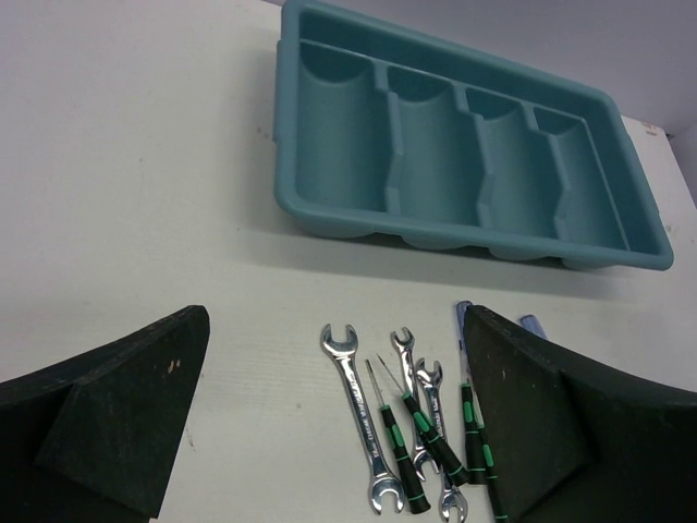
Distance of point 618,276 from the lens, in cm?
62.0
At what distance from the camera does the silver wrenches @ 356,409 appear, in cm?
40.5
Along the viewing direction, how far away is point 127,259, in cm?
39.0
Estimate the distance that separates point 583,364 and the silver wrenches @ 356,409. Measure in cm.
33.8
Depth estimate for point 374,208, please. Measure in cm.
47.8
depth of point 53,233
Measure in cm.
37.7
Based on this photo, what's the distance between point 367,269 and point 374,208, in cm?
6.9
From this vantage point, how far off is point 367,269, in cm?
47.5
